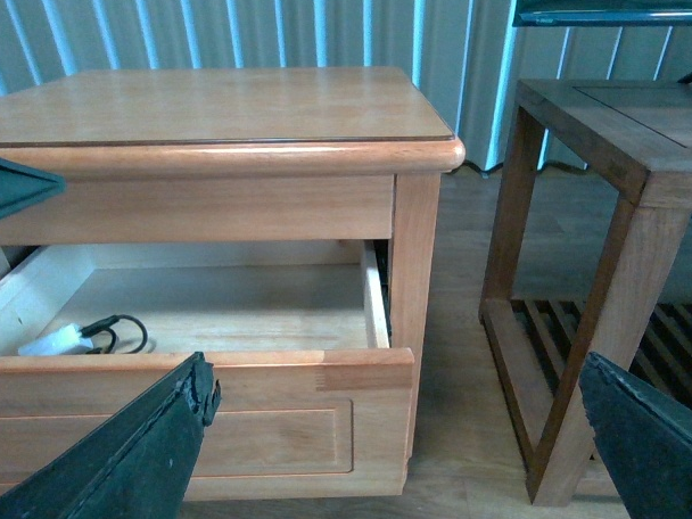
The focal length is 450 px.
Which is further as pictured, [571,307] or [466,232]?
[466,232]

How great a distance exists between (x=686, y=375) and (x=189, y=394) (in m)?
0.854

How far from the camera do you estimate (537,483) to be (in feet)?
1.927

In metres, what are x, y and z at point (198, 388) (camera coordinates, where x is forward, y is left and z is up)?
(0.094, 0.031, -0.027)

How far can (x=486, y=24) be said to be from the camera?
144.2cm

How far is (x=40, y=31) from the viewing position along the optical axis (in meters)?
1.498

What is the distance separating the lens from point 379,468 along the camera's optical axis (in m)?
0.334

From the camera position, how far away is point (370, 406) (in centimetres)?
29.9

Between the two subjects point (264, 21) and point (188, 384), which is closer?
point (188, 384)

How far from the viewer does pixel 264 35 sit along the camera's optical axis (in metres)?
1.472

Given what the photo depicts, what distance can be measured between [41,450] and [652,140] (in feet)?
1.893

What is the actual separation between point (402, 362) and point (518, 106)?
574mm

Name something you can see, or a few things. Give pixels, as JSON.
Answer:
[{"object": "darker wooden table", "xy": [599, 211]}]

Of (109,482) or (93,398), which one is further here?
(93,398)

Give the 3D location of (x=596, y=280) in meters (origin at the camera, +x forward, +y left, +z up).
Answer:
(0.441, -0.247, -0.021)

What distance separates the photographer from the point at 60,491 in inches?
2.45

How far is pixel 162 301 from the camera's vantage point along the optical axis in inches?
20.19

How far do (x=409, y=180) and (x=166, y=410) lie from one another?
319mm
